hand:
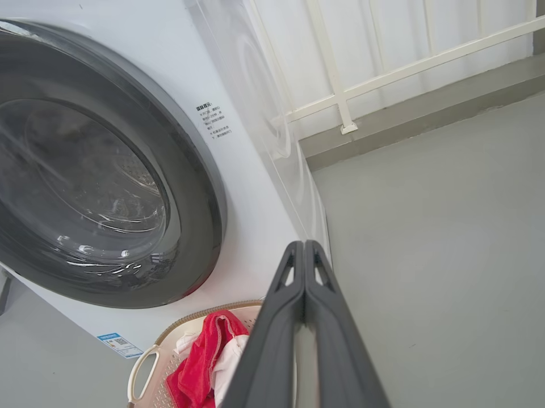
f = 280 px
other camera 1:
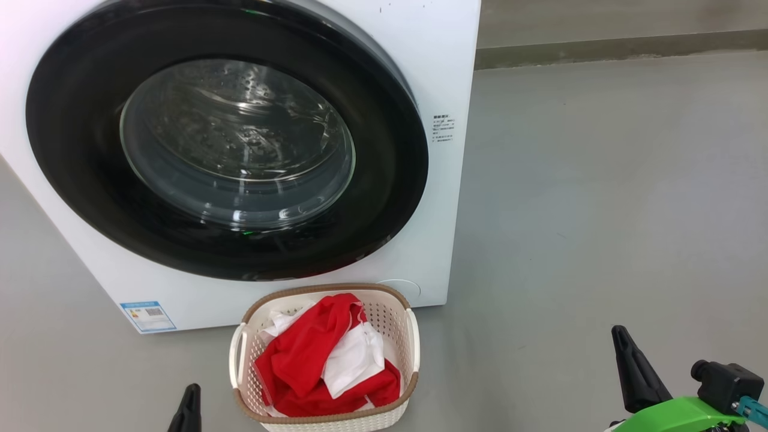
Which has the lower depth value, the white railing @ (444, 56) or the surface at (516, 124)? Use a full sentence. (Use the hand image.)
Between the white railing @ (444, 56) and the surface at (516, 124), the one closer to the camera is the surface at (516, 124).
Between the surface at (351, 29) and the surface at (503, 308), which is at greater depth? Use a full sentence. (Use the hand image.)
Of the pair the surface at (351, 29) and the surface at (503, 308), the one farther out is the surface at (351, 29).
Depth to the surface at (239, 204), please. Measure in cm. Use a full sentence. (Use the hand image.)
Seen from the camera, the surface at (239, 204) lies at a depth of 44.7cm.
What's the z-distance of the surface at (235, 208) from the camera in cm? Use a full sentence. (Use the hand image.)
The surface at (235, 208) has a depth from the camera of 45.3cm.
